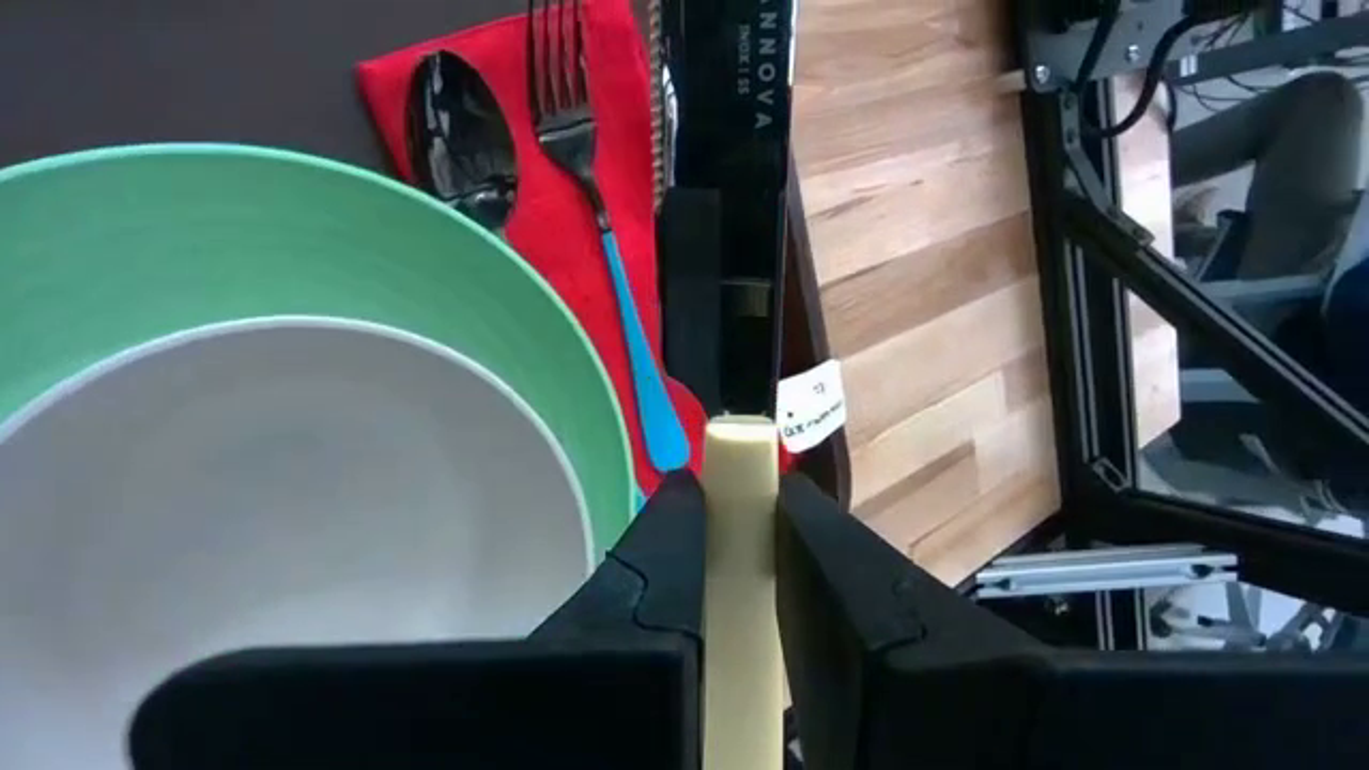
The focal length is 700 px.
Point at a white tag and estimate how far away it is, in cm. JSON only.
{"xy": [809, 396], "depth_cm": 34.0}
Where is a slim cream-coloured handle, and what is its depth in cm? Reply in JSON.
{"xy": [743, 664], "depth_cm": 9.6}
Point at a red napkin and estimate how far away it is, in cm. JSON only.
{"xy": [552, 234], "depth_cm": 28.4}
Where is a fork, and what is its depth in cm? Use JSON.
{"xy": [559, 78], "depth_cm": 27.6}
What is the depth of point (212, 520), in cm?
22.8
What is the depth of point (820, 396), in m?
0.34
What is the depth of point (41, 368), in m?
0.20
